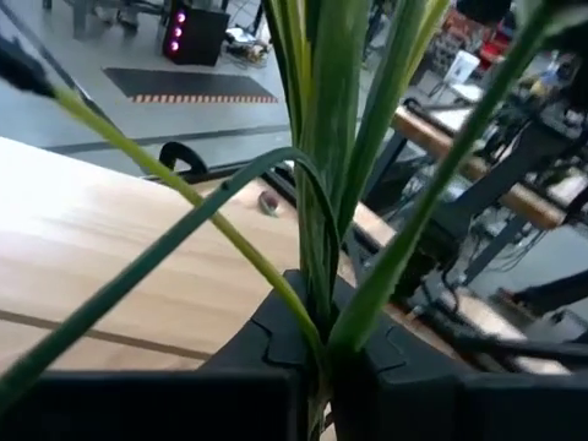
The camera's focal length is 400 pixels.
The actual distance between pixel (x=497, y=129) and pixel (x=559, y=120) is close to 72.6 centimeters.
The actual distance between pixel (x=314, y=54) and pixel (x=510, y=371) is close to 70.4 centimeters.
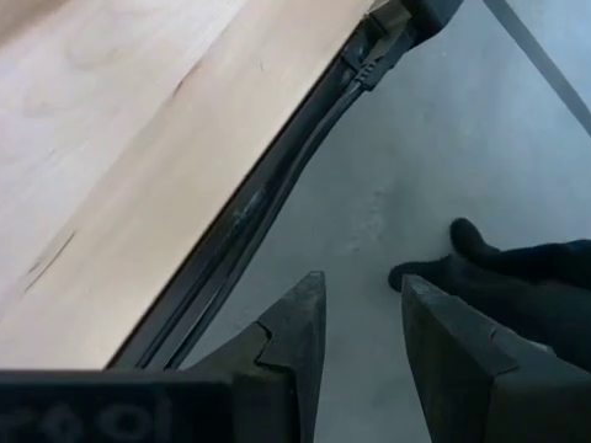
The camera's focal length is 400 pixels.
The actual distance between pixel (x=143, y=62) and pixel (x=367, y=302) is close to 106.9 centimeters.
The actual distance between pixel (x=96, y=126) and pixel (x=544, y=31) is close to 162.0 centimeters.
